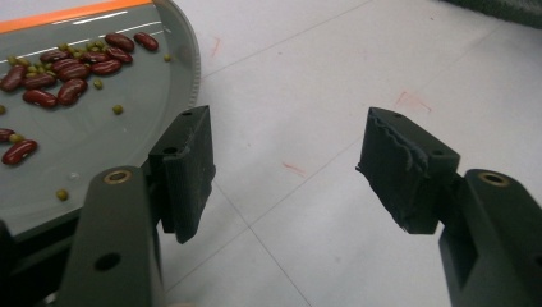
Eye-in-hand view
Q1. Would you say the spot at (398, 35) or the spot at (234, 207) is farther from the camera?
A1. The spot at (398, 35), by depth.

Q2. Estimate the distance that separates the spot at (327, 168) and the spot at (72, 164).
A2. Close to 0.134 meters.

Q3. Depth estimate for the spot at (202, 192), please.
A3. It's about 0.091 meters away.

